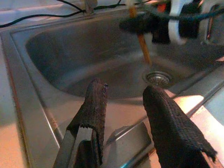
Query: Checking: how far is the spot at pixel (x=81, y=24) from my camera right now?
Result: Around 403 mm.
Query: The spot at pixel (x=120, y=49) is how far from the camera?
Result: It's roughly 529 mm from the lens.
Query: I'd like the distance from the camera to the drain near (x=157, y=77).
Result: 508 mm, roughly.
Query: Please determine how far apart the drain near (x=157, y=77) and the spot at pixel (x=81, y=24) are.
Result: About 307 mm apart.
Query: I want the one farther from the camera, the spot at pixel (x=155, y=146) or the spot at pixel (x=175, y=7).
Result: I'd go with the spot at pixel (x=175, y=7).
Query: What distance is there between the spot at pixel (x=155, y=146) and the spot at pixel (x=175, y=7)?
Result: I get 168 mm.
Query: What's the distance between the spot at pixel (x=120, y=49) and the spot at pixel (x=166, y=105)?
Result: ~476 mm
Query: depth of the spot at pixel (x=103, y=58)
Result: 501 mm, roughly.
